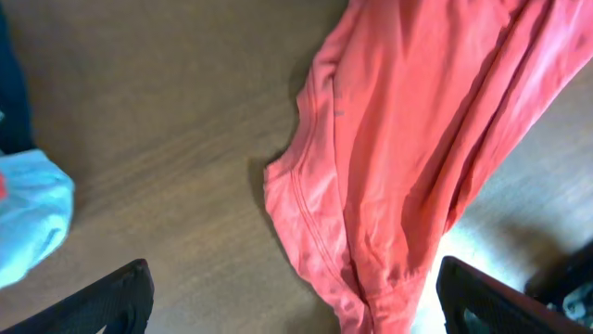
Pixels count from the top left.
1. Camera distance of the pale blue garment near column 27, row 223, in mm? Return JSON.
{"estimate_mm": 222}
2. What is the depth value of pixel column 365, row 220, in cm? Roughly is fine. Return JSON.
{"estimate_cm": 31}
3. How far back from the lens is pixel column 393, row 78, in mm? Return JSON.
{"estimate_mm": 334}
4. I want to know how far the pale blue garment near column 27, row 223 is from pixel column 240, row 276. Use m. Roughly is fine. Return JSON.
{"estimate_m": 0.18}
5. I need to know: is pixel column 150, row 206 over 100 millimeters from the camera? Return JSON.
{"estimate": true}
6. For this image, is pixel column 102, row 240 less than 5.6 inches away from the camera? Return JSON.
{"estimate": false}
